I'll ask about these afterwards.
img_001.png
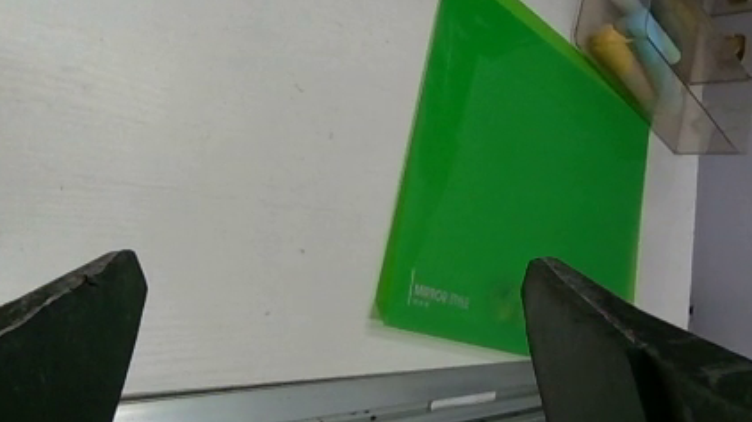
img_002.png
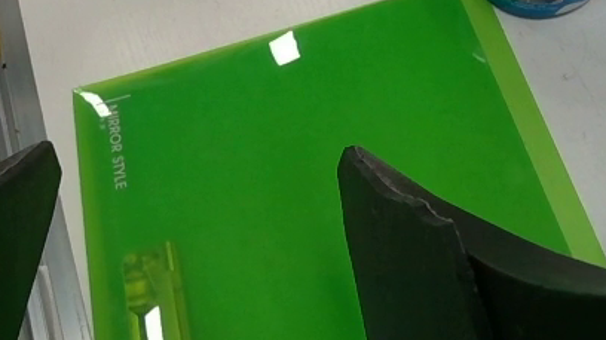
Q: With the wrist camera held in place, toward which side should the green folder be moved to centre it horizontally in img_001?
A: Left.
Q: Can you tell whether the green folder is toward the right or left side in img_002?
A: Left.
